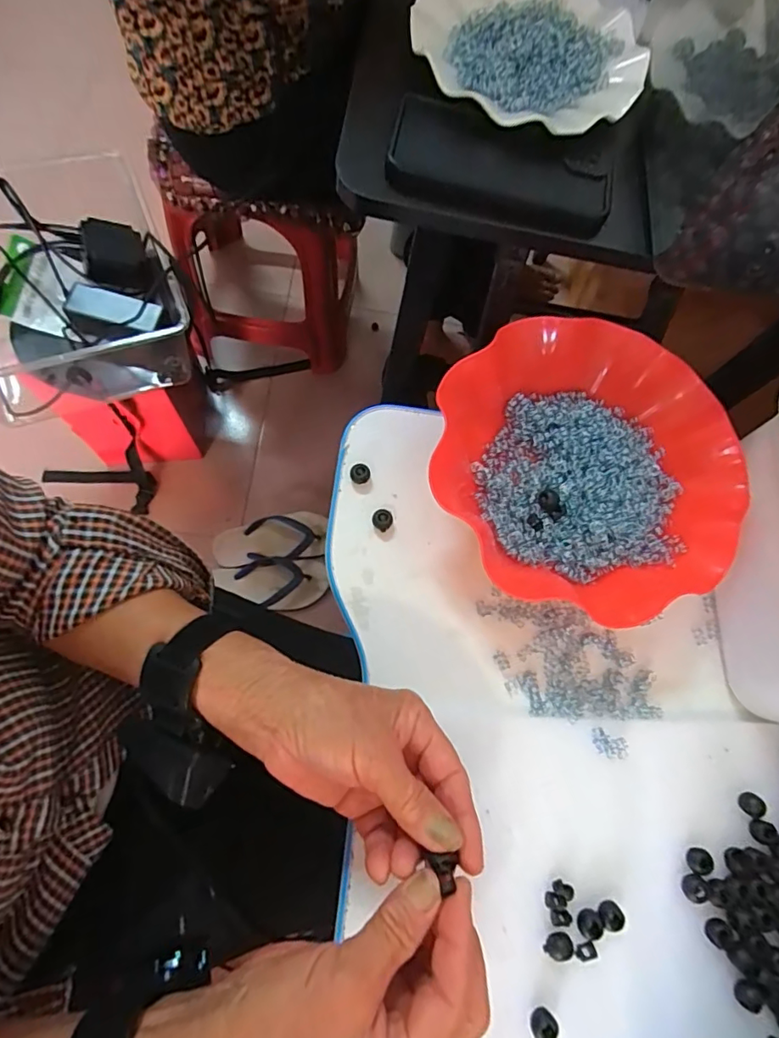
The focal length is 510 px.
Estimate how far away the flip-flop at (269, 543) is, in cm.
101.8
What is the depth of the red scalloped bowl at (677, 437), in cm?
38.7
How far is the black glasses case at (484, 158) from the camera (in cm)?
37.2
